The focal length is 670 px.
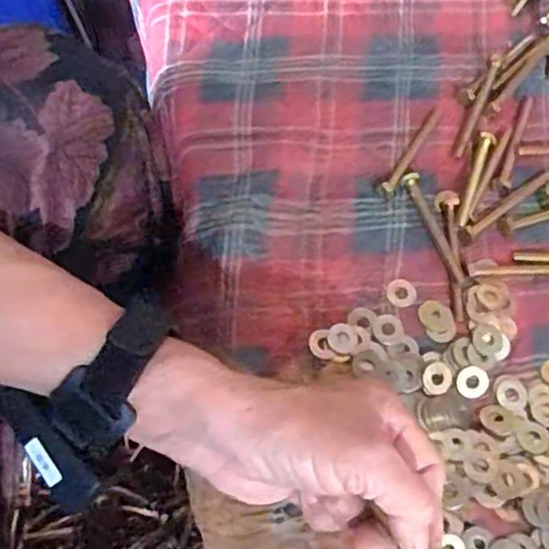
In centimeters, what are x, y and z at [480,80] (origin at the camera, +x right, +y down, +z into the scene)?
(15.2, -14.3, 49.6)

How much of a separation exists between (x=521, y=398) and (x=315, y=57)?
280 millimetres

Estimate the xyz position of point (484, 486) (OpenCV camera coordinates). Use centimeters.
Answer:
(12.0, 12.1, 38.1)

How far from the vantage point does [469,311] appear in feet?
1.411

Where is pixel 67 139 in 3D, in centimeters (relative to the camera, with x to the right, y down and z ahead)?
(-10.5, -6.8, 33.8)

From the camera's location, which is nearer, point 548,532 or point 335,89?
point 548,532

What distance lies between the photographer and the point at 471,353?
41.8 centimetres

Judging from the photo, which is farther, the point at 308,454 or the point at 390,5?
the point at 390,5

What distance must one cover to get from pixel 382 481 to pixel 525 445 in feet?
0.514

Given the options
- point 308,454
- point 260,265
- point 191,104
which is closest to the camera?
point 308,454

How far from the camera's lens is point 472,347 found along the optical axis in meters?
0.419

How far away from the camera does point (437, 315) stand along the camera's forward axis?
429 millimetres

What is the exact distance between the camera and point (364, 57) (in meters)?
0.503

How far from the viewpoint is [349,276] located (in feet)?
1.436

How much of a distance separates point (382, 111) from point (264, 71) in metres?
0.091

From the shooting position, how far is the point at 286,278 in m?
0.432

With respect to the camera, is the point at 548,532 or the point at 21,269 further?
the point at 548,532

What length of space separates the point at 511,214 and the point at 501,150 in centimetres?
5.0

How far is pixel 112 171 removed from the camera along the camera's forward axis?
14.89 inches

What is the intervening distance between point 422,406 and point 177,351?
0.177 metres

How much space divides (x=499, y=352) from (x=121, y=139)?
261 millimetres

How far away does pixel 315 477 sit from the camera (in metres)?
0.281

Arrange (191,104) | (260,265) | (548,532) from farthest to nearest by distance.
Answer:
1. (191,104)
2. (260,265)
3. (548,532)
